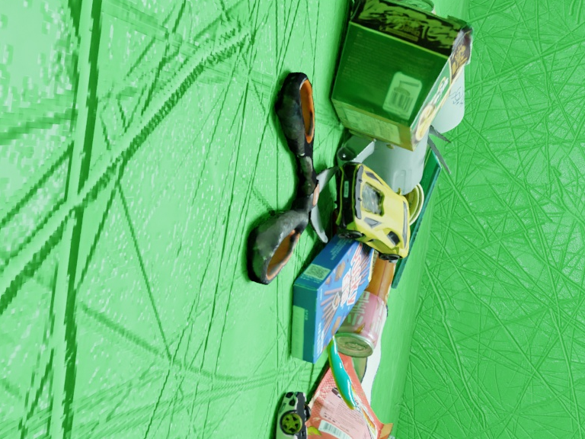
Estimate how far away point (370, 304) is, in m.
0.85
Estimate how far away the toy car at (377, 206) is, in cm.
68.2
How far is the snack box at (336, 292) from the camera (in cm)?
68.7
